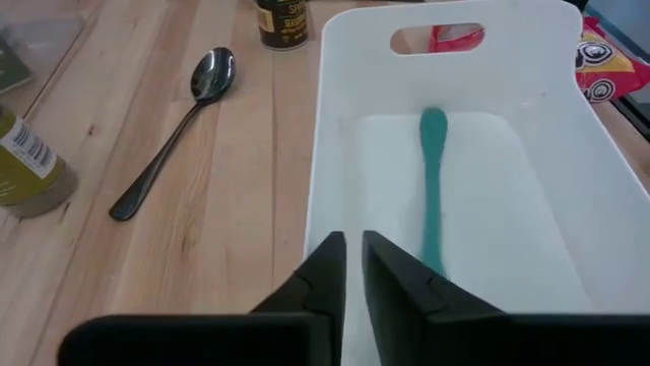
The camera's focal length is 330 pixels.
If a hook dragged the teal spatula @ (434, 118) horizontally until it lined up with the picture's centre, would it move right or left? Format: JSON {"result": "left"}
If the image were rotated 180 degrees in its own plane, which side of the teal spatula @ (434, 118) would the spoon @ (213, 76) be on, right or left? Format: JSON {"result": "right"}
